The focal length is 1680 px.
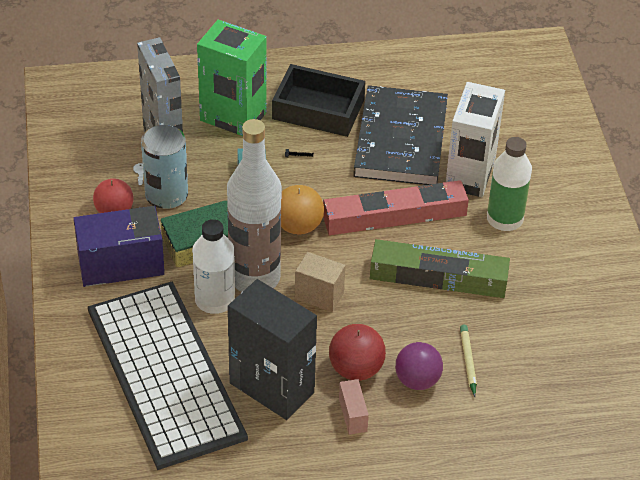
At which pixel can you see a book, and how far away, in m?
(401,135), 2.661 m

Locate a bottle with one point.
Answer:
[509, 186]

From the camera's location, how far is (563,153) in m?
2.67

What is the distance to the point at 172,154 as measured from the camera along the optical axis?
248.4 cm

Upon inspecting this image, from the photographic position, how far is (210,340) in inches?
94.33

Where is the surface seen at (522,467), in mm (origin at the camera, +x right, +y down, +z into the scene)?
(273, 306, 2259)

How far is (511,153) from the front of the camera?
245.6 centimetres

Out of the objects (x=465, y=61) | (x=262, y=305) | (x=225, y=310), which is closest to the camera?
(x=262, y=305)

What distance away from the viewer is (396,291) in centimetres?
246.7

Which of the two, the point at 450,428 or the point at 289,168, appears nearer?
the point at 450,428

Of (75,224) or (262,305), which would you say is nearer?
(262,305)

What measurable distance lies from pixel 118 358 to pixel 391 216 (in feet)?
1.57

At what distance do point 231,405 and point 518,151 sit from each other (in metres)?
0.56

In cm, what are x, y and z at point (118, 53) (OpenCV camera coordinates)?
(-44.9, -41.6, 374.3)

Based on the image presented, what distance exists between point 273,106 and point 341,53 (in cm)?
20.1

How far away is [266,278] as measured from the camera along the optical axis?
7.998 ft

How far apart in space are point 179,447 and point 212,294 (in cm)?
25.3

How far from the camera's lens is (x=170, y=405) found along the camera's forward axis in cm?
229.7

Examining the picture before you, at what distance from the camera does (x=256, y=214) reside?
233.3 centimetres
